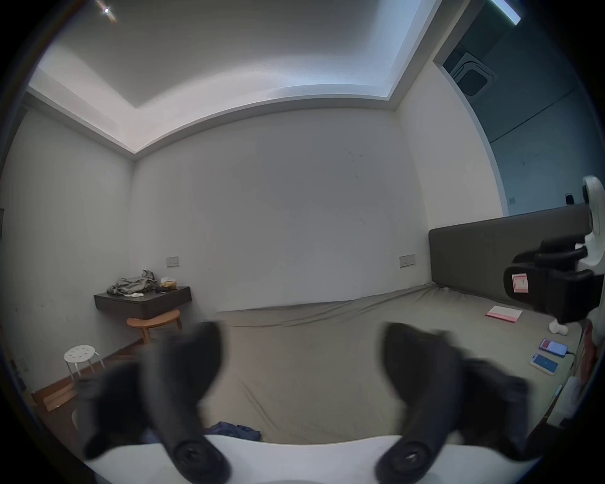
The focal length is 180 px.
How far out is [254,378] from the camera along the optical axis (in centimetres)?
55.2

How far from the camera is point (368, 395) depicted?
404 millimetres

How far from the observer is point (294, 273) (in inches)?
57.01

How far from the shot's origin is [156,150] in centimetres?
150.1

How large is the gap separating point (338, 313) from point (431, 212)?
1.242m

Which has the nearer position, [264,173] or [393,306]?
[393,306]

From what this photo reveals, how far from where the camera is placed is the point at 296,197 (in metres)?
1.467

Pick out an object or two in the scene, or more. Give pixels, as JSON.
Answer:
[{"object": "dark blue scrap", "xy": [234, 430]}]

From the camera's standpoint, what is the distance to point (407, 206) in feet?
4.809

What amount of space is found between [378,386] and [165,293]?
1567 millimetres

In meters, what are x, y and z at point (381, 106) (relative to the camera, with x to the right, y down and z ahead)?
(0.848, -1.480, 1.463)

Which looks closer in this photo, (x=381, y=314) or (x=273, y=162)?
(x=381, y=314)

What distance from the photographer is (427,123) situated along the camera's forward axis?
1.112m

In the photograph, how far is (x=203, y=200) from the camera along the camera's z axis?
1473 mm

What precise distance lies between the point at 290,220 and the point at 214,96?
1607 millimetres

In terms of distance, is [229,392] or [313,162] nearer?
[229,392]

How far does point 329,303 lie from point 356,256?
17.58 inches

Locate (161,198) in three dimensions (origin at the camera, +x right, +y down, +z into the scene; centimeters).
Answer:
(-150.2, -47.0, 148.1)
